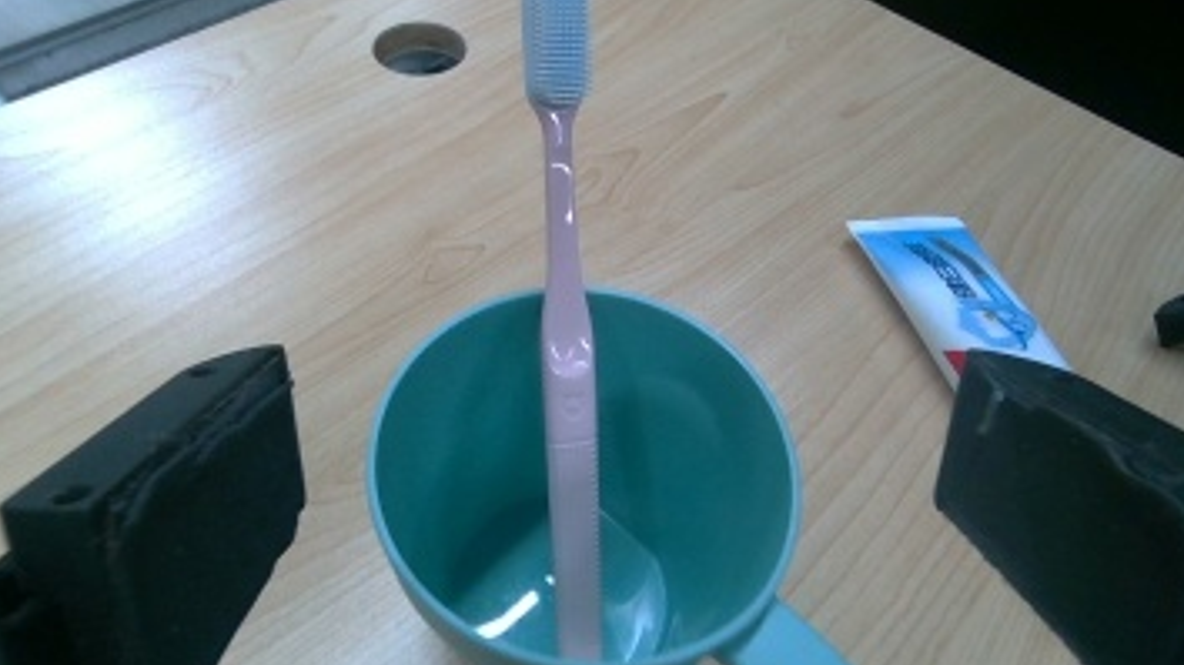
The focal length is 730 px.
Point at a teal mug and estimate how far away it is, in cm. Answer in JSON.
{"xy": [700, 482], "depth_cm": 19.3}
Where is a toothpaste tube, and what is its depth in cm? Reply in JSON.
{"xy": [968, 312], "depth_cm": 27.8}
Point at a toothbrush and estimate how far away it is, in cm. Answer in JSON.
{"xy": [576, 479], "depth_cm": 17.2}
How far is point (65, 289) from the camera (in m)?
0.281
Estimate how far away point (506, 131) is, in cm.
35.1
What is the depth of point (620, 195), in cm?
33.3
